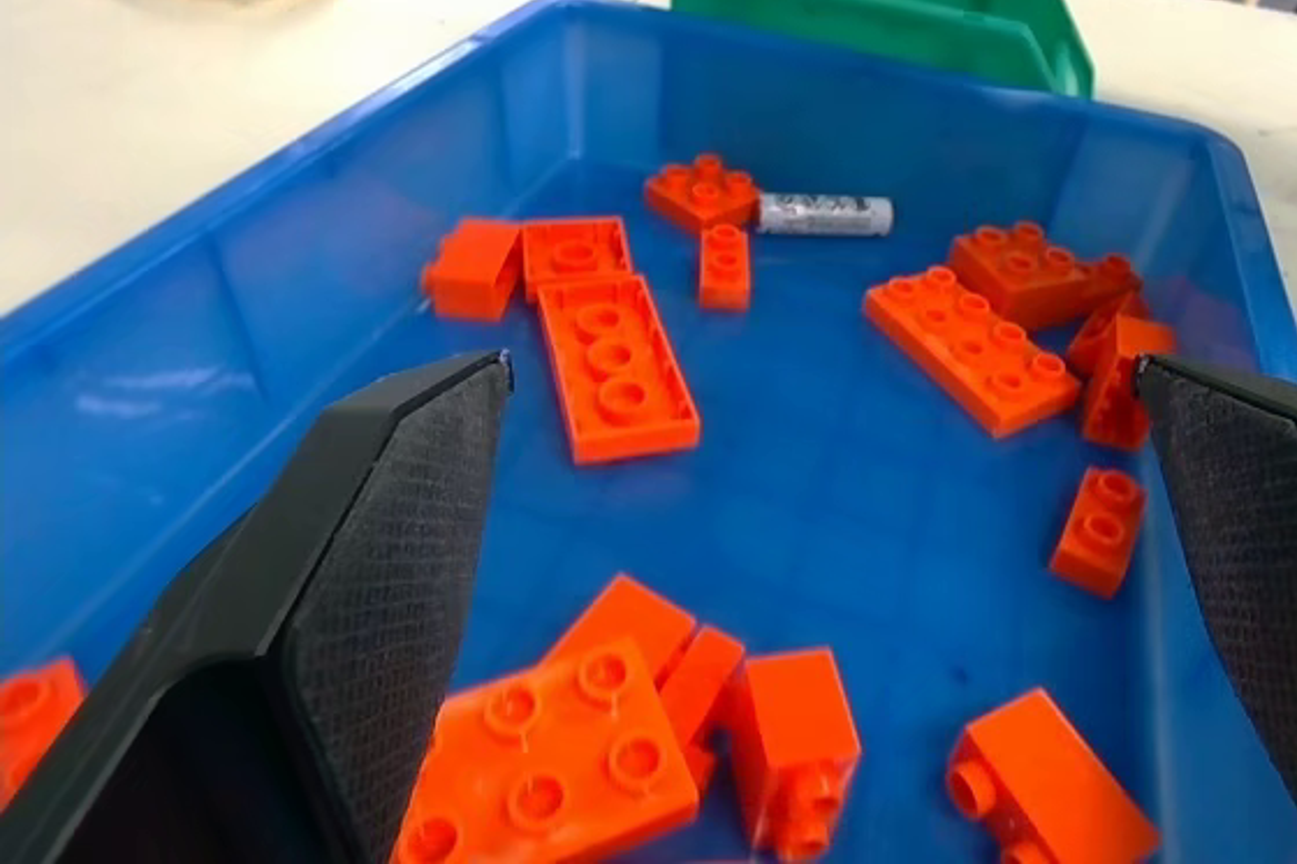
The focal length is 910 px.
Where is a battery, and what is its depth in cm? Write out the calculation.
Location: (823, 216)
Opposite edges: (759, 213), (893, 218)
Span in the image = √((893 − 759)² + (218 − 213)²) = 134 px
True span ≈ 4.5 cm
Depth = focal length × true span / span in the image = 910 × 4.5 / 134 = 30.6 cm
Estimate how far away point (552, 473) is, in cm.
20.8
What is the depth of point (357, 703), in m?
0.06
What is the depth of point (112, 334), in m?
0.16
